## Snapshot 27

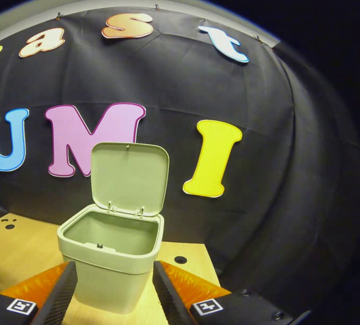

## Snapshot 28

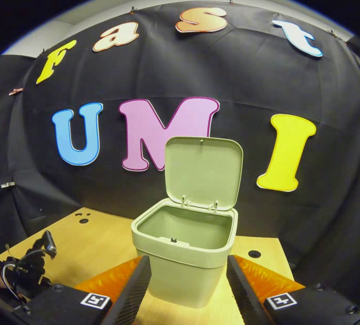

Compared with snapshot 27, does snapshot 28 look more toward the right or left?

left

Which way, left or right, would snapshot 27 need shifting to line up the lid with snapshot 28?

right

